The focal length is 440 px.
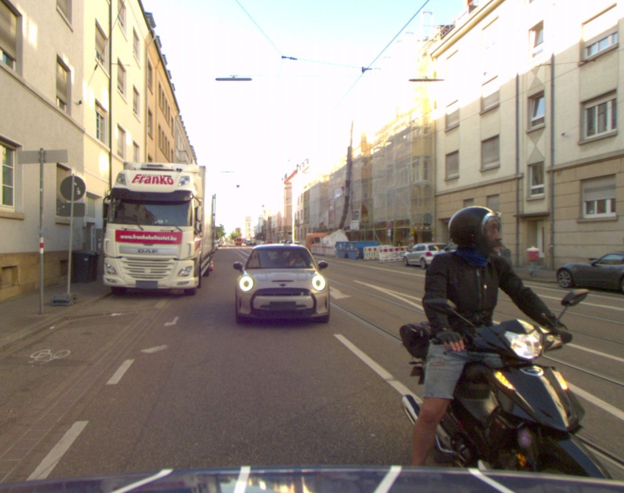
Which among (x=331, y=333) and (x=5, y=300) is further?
(x=5, y=300)

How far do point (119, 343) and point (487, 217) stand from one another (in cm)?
2395

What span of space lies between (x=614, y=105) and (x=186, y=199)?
56.5 ft

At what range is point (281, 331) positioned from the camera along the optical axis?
7.99 m

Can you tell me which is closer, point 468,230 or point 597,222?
point 597,222

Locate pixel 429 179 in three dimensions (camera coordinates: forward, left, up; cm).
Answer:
(3333, -801, 480)

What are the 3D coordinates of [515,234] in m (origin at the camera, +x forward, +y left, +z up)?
(24.58, -10.08, 0.62)

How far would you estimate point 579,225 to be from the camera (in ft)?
67.4

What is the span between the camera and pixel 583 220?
20294 millimetres

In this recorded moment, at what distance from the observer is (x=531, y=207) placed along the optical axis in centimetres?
2352

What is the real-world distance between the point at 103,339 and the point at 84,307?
130 inches

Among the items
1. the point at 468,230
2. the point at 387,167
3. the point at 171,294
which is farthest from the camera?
the point at 387,167

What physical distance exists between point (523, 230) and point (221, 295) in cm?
1712

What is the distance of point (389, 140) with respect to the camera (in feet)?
120

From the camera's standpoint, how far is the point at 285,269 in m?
9.42

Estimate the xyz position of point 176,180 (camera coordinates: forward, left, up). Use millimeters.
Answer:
(11390, 3664, 1760)

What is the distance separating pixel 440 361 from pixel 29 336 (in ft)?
22.9

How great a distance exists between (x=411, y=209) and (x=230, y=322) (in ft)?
82.6

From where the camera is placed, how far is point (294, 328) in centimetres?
835

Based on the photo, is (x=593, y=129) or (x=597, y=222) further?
(x=593, y=129)

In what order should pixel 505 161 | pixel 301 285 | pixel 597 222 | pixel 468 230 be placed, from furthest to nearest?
1. pixel 468 230
2. pixel 505 161
3. pixel 597 222
4. pixel 301 285

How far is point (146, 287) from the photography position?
1093cm

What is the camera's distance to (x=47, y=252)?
39.3 ft
